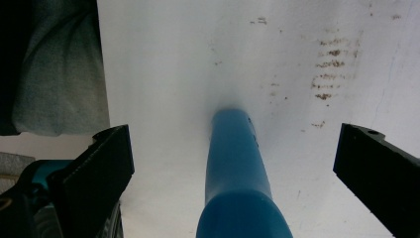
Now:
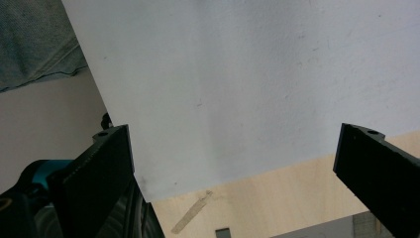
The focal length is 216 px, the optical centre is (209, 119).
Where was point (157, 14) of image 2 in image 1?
[181, 170]
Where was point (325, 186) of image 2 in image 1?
out of view
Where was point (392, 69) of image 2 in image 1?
out of view
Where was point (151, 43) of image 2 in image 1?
[169, 185]
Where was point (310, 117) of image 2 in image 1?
out of view
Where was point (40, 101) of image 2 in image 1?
hidden
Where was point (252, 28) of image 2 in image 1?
hidden
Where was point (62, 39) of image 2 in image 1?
[101, 128]
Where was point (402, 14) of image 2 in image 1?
[364, 227]
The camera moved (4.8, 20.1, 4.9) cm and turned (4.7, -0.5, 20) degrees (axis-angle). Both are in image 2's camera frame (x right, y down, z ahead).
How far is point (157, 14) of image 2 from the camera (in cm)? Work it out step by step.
In image 1: (181, 170)
Lens distortion: small
Corrected for the turn = (181, 170) rotated by (-4.7, 0.5, -20) degrees = (205, 195)
Disparity in y = 195 - 14 = 181 px
Pixels from centre = 195 - 119 = 76 px
Depth = (focal length × move down - pixels from centre × move ahead) / disparity = (216 × 20.1 - 76 × 4.9) / 181 = (4341.6 - 372.4) / 181 = 3969.2 / 181 = 21.9 cm
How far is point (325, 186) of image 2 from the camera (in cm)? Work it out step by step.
In image 1: out of view, so can't triangulate
Depth ≈ 29.1 cm
